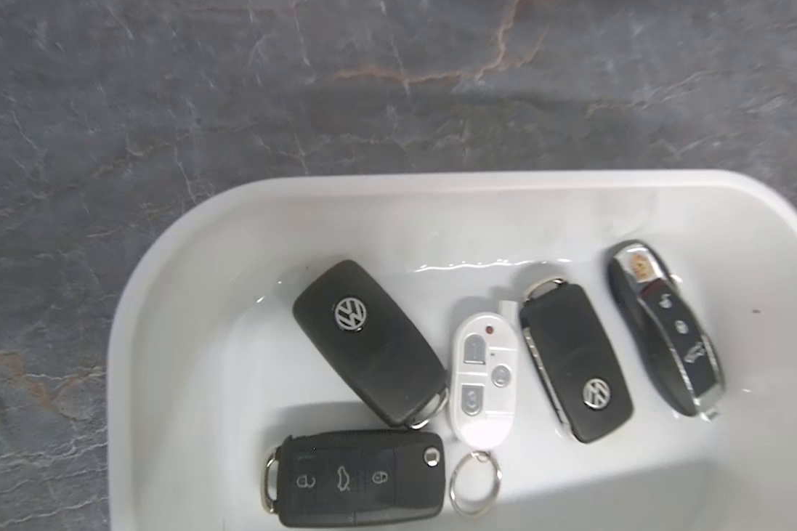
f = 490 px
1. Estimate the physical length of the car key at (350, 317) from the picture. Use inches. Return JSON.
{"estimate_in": 3}
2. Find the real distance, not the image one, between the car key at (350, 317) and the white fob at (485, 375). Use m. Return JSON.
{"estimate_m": 0.06}
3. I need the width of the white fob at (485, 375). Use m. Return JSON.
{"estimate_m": 0.03}
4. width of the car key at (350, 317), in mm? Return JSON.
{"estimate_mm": 33}
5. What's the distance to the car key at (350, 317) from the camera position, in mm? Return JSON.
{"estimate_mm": 188}
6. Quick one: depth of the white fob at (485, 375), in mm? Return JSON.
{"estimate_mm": 203}
